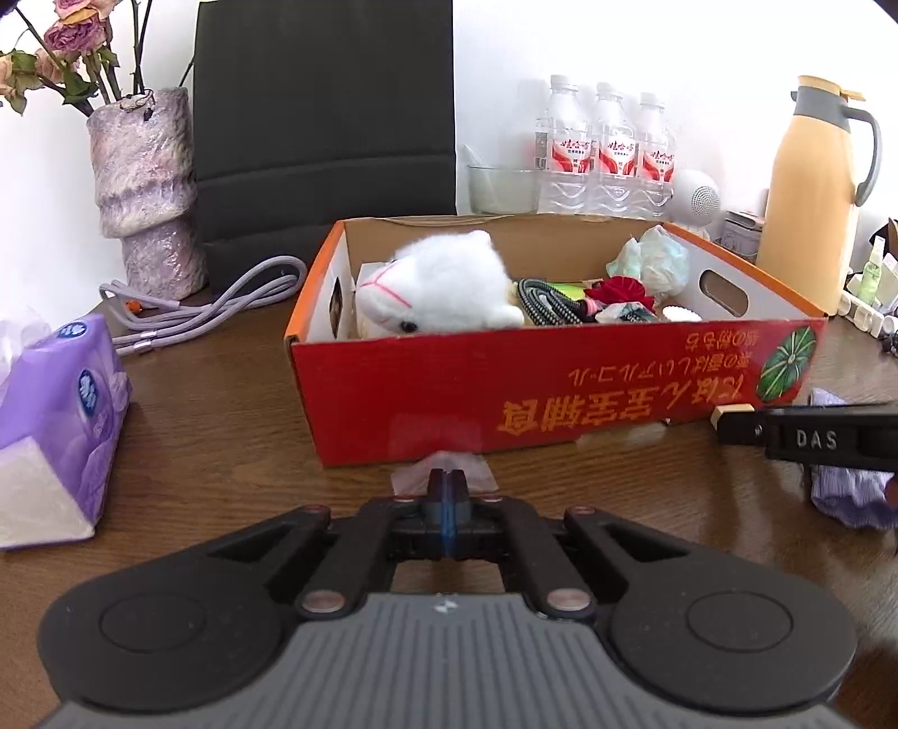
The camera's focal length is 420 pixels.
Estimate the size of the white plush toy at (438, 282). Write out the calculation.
Physical size ≈ 6.1 cm
Edge pixels: (357, 288), (508, 278)
Apparent size = √((508 − 357)² + (288 − 278)²) = 151 px
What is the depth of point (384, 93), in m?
0.308
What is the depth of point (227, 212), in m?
0.342
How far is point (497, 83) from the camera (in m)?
0.402
